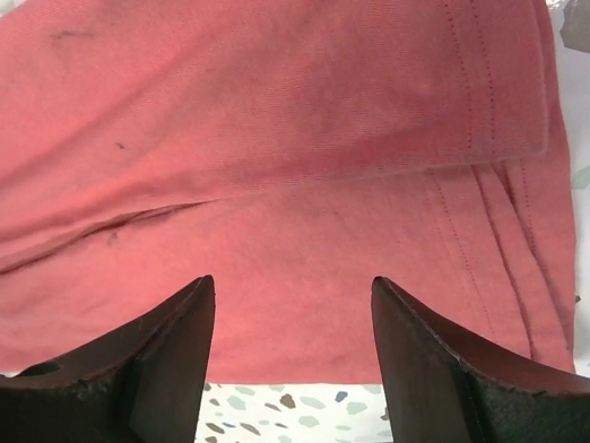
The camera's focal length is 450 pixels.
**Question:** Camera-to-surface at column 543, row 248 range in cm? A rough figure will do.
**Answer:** 18 cm

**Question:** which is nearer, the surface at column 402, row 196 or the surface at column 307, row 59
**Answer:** The surface at column 307, row 59

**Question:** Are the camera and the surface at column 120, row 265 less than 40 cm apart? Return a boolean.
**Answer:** True

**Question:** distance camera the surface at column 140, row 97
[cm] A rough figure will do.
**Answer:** 19 cm

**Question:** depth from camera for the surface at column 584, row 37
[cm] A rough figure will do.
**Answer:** 13 cm

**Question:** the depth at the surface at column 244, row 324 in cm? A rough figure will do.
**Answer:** 26 cm

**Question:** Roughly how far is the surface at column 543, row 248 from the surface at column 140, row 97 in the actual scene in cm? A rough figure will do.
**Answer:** 17 cm

